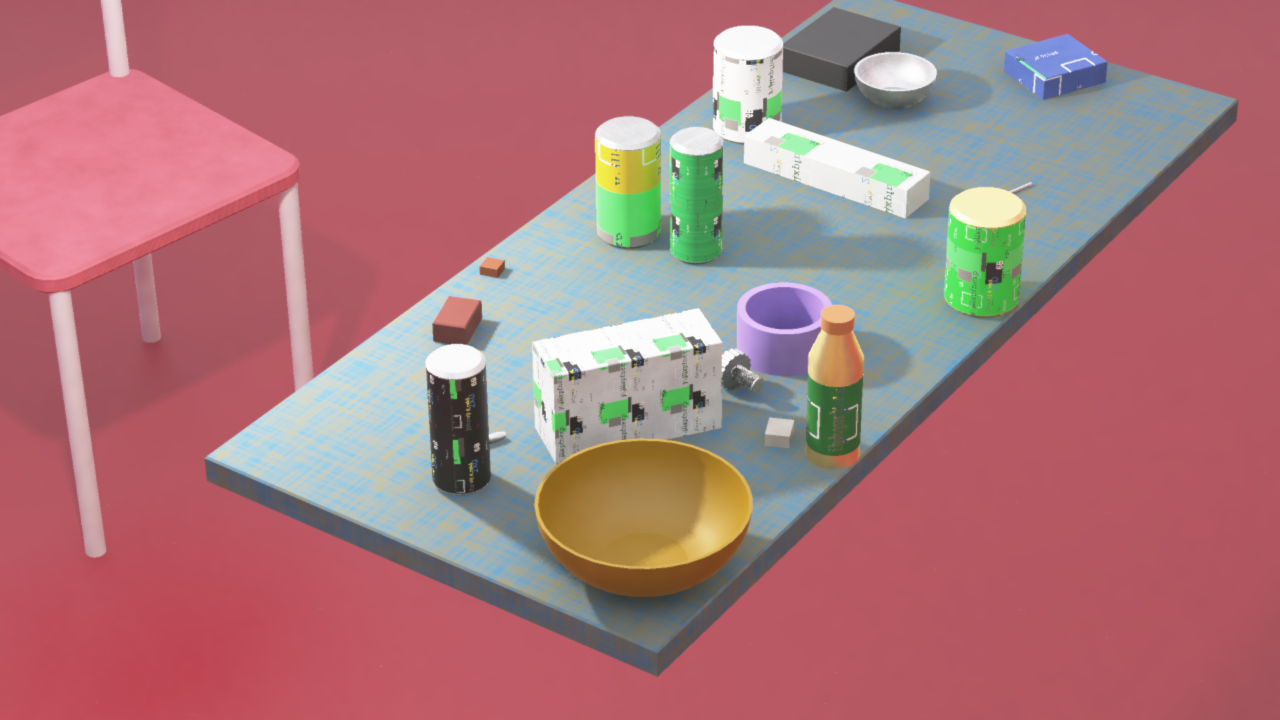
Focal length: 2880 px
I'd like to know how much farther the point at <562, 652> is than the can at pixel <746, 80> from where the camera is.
approximately 0.72 meters
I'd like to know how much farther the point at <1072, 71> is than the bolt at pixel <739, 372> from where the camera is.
approximately 0.49 meters
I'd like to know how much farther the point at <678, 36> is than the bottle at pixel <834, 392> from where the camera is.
approximately 2.67 meters
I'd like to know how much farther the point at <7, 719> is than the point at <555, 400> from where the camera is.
approximately 1.10 meters
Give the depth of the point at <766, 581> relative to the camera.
approximately 3.92 meters
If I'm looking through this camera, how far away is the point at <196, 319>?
approximately 4.48 meters
